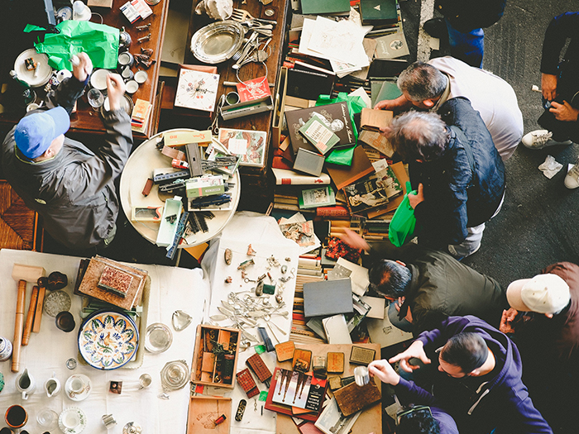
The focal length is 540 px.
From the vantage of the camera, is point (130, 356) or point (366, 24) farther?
point (366, 24)

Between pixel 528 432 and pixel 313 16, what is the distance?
3.72 metres

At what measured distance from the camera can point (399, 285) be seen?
378 cm

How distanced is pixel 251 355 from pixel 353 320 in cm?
90

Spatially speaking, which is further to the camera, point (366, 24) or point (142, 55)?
point (366, 24)

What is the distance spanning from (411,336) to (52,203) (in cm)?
293

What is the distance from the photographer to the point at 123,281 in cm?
389

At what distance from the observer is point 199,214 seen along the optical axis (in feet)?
13.1

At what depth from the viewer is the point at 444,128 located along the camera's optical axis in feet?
11.6

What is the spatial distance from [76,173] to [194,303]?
130 centimetres

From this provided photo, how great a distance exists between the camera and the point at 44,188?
3.33 m

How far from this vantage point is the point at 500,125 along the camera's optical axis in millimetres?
4011

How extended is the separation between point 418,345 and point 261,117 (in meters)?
2.11

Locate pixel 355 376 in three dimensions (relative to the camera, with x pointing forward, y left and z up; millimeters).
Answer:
(4005, -491, -1190)

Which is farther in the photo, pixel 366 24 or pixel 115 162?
pixel 366 24

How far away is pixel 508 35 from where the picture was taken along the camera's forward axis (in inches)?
203

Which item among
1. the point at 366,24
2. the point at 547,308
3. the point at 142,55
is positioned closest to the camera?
the point at 547,308

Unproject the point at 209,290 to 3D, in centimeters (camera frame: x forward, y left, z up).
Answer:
(427, 63, -58)

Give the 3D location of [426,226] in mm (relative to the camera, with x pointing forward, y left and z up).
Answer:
(3920, -1002, -67)

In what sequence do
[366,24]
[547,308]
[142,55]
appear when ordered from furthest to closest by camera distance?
[366,24], [142,55], [547,308]

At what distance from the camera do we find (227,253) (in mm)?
4344

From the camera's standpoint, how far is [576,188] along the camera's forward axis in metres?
4.87

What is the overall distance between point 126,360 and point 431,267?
2.26m
